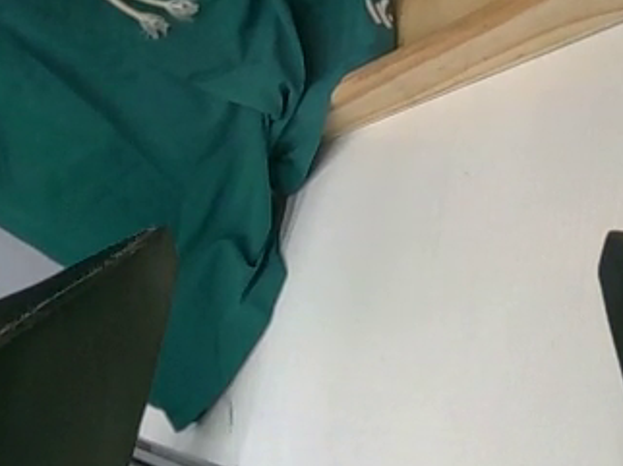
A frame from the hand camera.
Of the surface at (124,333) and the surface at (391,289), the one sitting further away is the surface at (391,289).
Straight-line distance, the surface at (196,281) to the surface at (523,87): 35 cm.
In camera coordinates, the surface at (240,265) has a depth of 68 cm.
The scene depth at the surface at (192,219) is 71 cm.
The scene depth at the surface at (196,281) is 70 cm.
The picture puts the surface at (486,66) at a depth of 53 cm.
